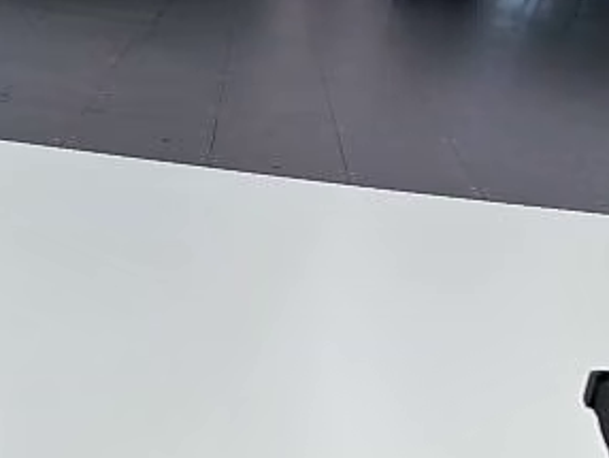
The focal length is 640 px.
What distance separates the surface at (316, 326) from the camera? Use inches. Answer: approx. 11 inches
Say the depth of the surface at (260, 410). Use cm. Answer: approx. 22 centimetres
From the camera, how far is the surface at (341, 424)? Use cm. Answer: approx. 22 centimetres
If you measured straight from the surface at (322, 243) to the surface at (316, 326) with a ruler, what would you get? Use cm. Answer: approx. 7 centimetres
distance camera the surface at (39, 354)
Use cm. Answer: approx. 23 centimetres
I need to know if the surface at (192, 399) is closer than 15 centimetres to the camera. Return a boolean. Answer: false
